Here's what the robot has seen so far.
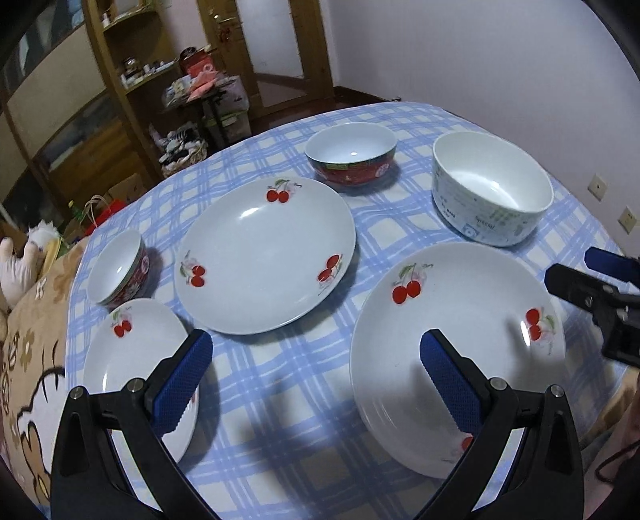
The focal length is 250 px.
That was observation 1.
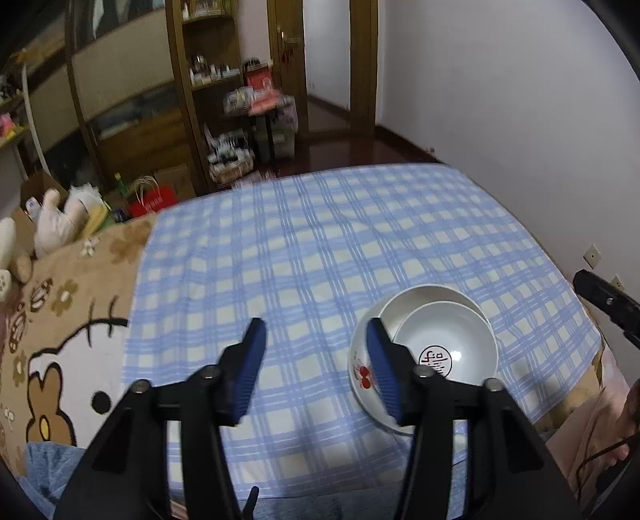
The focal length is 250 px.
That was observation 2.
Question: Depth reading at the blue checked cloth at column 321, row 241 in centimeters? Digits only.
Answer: 42.2

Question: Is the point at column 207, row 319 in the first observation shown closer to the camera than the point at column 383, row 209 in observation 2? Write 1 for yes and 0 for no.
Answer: 1

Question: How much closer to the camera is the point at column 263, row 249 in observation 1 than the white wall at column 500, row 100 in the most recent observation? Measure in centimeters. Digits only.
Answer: 57.4

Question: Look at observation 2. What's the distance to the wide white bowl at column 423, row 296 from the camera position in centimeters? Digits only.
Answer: 27.0

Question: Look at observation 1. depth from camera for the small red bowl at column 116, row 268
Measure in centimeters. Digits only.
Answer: 26.6

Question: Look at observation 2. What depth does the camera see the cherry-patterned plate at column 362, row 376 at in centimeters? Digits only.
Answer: 25.3

